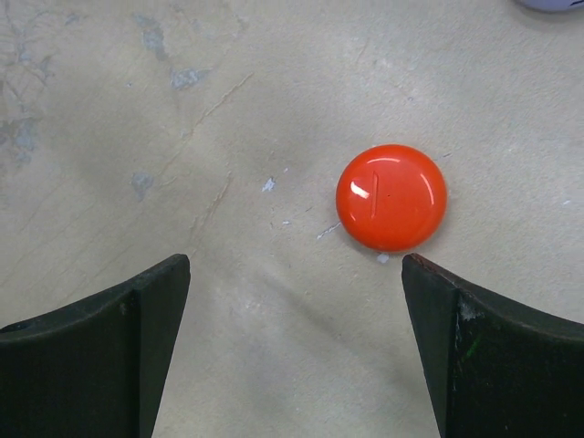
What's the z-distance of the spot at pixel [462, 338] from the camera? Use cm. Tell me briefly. It's about 9.6 cm away.
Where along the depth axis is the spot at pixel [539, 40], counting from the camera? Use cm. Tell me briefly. I'd estimate 16.0 cm.
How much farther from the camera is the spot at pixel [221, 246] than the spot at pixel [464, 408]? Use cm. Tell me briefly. Roughly 10.8 cm farther from the camera.
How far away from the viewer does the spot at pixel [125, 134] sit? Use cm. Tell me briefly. 22.7 cm, roughly.
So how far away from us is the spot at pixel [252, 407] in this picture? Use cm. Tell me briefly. About 19.3 cm.
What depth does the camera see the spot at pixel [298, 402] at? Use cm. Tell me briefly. 18.6 cm from the camera.
